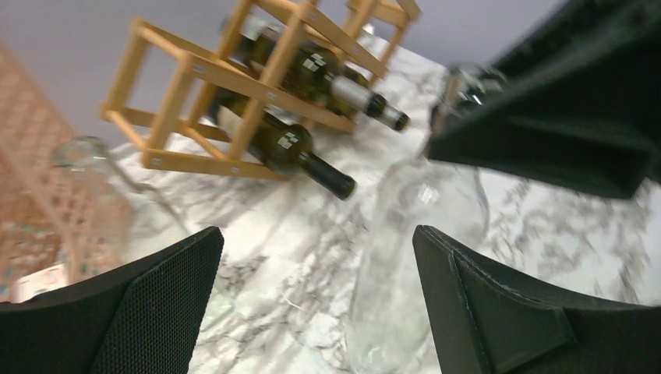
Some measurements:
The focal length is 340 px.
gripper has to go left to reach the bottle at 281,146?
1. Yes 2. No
1. Yes

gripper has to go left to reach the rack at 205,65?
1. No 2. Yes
2. Yes

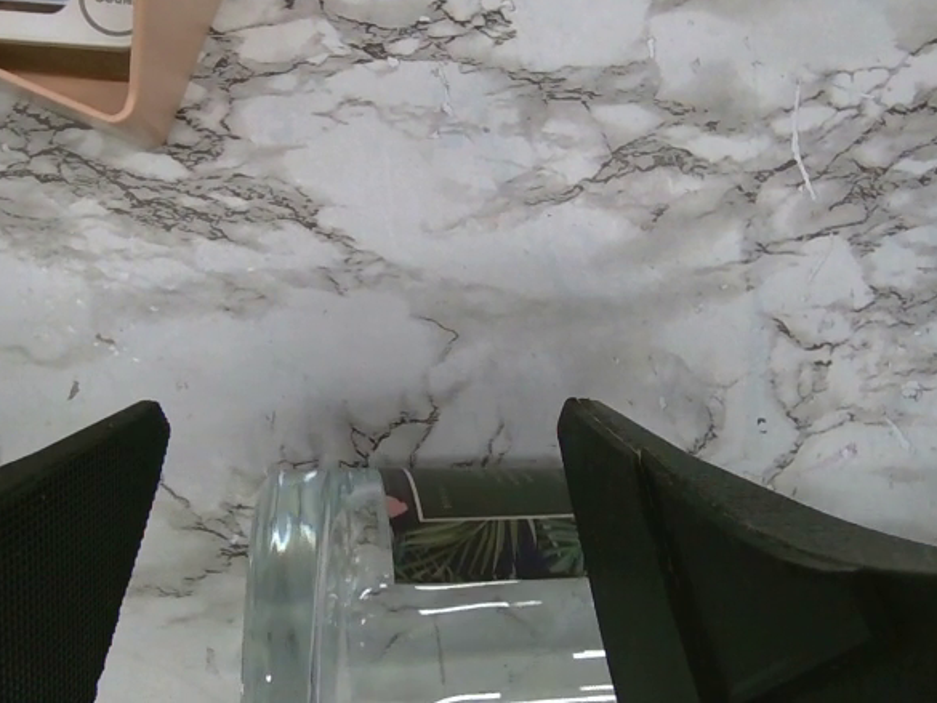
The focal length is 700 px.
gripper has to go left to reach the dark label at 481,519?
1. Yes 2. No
2. No

